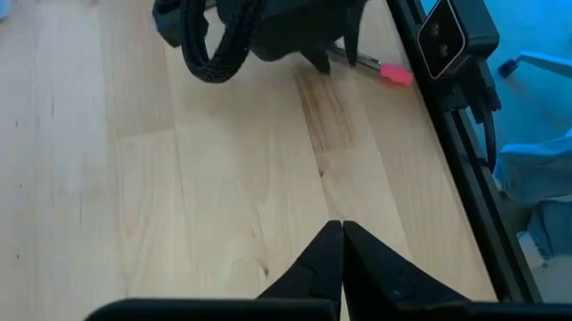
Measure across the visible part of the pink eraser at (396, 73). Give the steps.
Actual size: about 2.7 cm
Edges: (380, 69), (413, 78)
Apparent size = sqrt((413 - 380)^2 + (78 - 69)^2) = 34 px
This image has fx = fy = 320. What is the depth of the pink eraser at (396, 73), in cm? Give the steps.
Depth = focal length * actual size / apparent size = 320 * 2.7 / 34 = 25.4 cm
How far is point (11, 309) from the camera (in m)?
0.191
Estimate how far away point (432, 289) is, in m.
0.062
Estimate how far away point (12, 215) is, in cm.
20.7
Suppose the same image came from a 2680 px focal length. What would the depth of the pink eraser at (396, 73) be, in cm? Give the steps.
Depth = focal length * actual size / apparent size = 2680 * 2.7 / 34 = 212.8 cm
